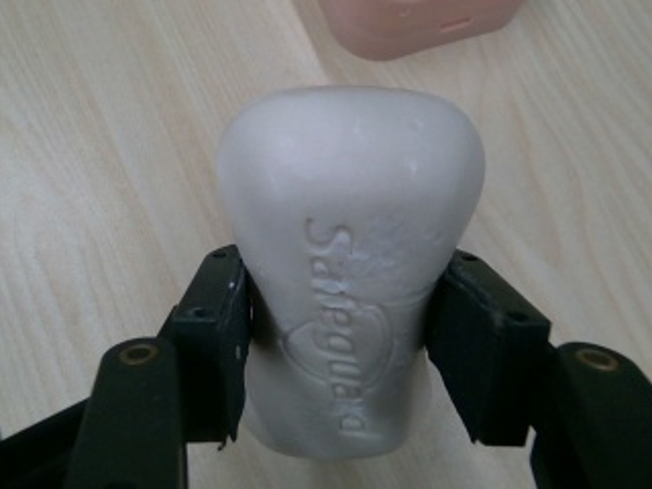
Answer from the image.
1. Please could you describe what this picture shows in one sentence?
A black gripper holds a white bar of Safeguard soap above a light wood-grain surface, with part of a pink object at the top edge.
2. Depth estimate for the bar at <351, 253>, please. [cm]
It's 7.0 centimetres away.
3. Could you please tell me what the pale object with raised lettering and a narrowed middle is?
A bar of soap
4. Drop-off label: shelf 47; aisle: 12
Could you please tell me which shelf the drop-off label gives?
The drop-off label gives shelf 47.
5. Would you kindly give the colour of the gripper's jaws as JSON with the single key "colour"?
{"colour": "black"}
